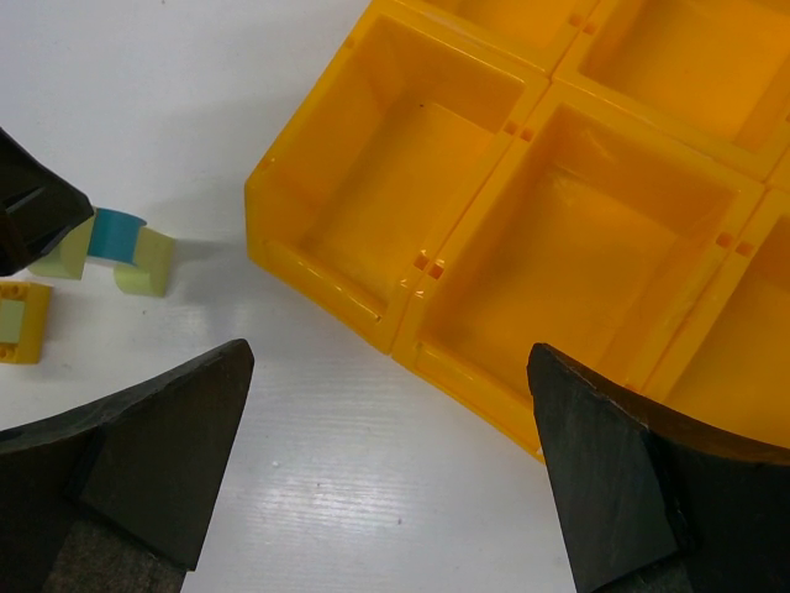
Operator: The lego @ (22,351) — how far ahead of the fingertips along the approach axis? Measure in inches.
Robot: Roughly 4.7 inches.
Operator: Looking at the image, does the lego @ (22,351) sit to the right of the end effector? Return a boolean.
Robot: False
